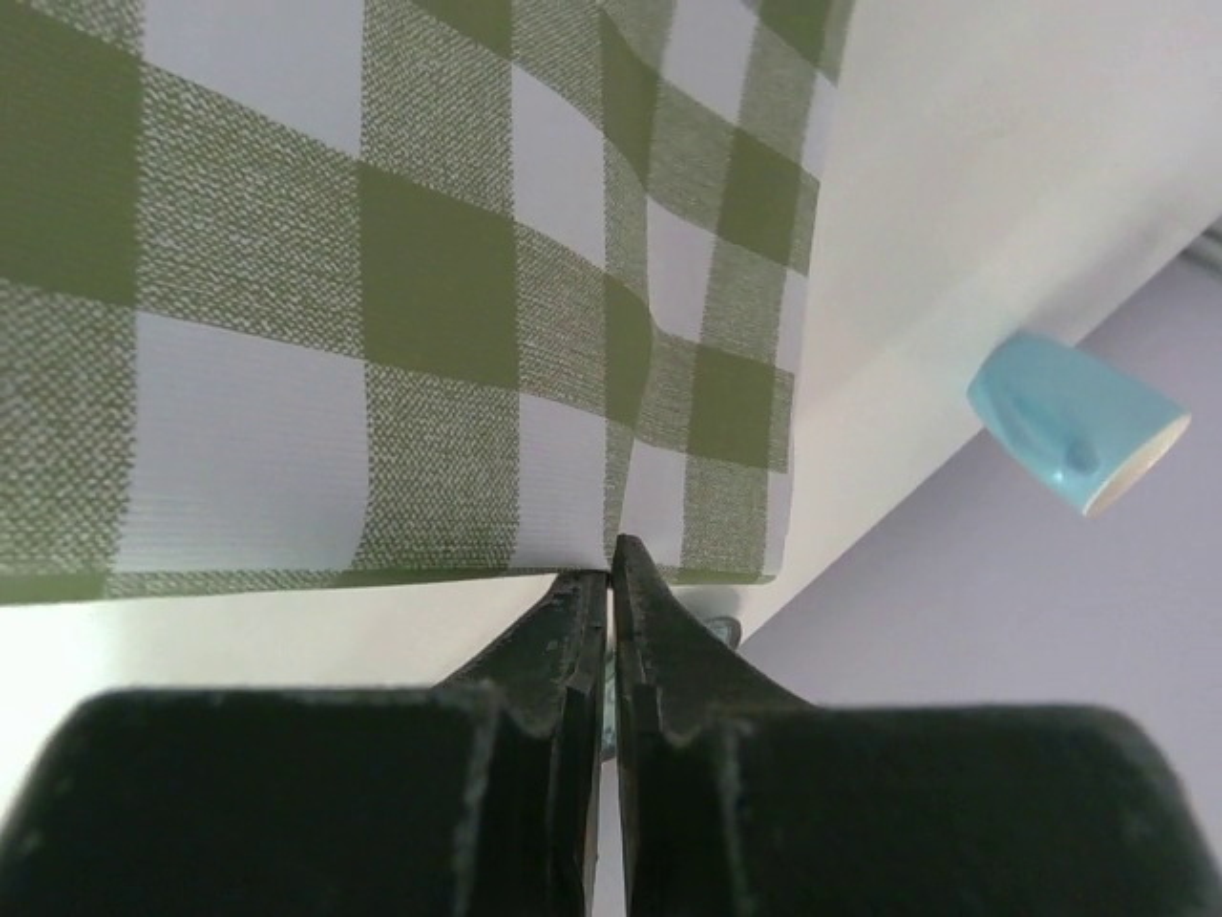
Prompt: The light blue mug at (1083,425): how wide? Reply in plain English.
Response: I'd estimate 3.0 inches.

